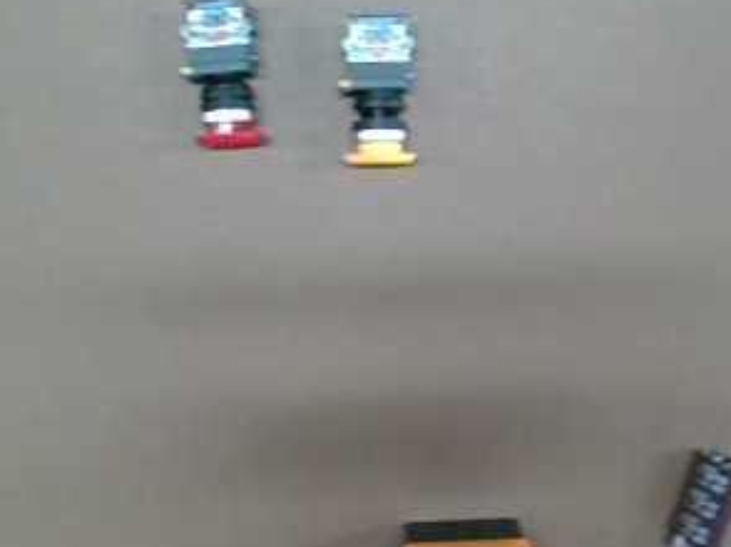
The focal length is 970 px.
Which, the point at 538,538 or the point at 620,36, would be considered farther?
the point at 538,538

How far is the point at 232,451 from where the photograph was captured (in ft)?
1.917

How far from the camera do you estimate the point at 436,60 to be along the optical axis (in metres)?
0.549

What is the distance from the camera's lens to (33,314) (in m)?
0.573

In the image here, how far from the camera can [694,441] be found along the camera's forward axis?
582 mm

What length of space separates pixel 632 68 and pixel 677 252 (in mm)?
111

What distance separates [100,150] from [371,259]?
169mm

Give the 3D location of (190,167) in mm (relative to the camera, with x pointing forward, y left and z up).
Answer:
(559, 101, 61)

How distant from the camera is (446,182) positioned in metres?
0.559

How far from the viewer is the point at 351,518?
23.26 inches

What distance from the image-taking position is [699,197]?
0.559m

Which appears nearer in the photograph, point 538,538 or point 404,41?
point 404,41

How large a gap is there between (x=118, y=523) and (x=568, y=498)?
0.277m

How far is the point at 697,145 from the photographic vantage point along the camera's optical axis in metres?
0.555

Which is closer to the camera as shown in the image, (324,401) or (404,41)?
(404,41)

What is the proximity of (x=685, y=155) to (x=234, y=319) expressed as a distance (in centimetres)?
28.0

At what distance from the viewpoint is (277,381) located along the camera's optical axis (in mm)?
578

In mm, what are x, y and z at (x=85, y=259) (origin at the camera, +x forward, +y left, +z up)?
(568, 164, 8)

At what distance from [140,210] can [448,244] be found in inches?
7.11

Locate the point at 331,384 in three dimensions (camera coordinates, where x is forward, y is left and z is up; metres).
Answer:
(0.578, 0.020, -0.067)

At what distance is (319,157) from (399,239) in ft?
0.217
